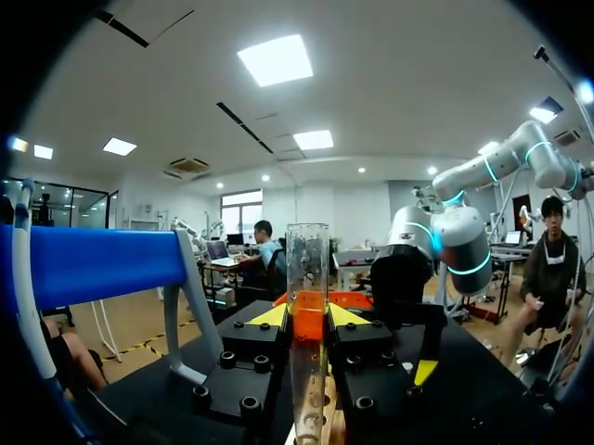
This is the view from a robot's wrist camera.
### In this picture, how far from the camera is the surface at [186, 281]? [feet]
0.7 feet from the camera.

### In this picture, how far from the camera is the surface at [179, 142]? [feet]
8.2 feet from the camera.

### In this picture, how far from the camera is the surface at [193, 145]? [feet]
8.9 feet from the camera.

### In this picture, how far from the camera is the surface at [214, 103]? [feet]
5.9 feet from the camera.

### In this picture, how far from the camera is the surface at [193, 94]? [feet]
5.0 feet from the camera.

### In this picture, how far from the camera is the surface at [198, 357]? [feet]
1.0 feet from the camera.

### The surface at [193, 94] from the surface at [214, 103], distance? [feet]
It's about 1.1 feet.

